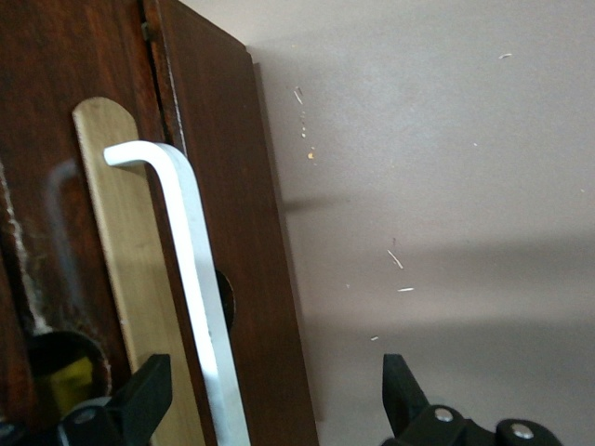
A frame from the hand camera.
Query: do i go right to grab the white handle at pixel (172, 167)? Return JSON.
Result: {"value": false}
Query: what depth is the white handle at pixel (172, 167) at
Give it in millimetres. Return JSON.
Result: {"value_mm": 132}
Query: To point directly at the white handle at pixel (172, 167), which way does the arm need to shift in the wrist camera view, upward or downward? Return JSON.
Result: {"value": "up"}
